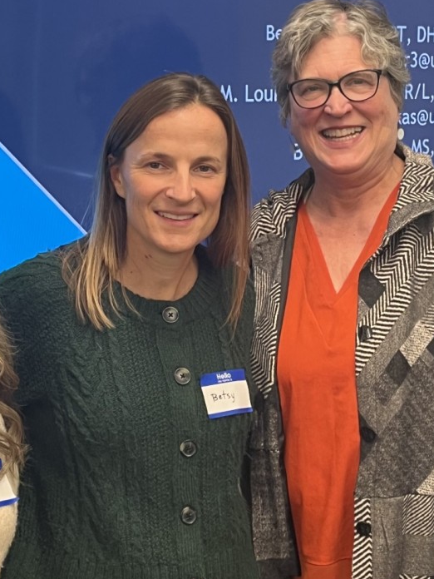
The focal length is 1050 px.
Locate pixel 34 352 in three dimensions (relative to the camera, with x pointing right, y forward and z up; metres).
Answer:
(-0.29, 1.62, -0.10)

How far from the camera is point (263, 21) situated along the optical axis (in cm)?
229

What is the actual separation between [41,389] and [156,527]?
0.90 feet

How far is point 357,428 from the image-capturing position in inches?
69.0

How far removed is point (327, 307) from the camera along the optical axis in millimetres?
1786

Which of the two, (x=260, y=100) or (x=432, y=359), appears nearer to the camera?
(x=432, y=359)

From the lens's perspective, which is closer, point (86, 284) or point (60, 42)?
point (86, 284)

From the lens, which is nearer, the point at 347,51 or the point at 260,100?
the point at 347,51

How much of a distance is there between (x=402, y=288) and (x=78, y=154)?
741 millimetres

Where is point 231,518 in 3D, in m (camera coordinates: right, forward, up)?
(0.02, 1.68, -0.37)

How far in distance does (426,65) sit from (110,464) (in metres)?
1.42

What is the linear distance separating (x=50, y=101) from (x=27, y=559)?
902 millimetres

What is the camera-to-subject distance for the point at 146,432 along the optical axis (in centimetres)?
157

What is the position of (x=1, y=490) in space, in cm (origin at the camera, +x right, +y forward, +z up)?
(-31, 149, -29)

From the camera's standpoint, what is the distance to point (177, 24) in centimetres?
219

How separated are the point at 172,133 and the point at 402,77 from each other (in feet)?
1.46

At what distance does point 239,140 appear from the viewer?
1652 millimetres

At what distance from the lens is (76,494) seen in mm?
1592

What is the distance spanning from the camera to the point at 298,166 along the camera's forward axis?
7.84 feet

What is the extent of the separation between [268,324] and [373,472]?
299 millimetres

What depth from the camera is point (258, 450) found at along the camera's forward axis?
1.82 metres
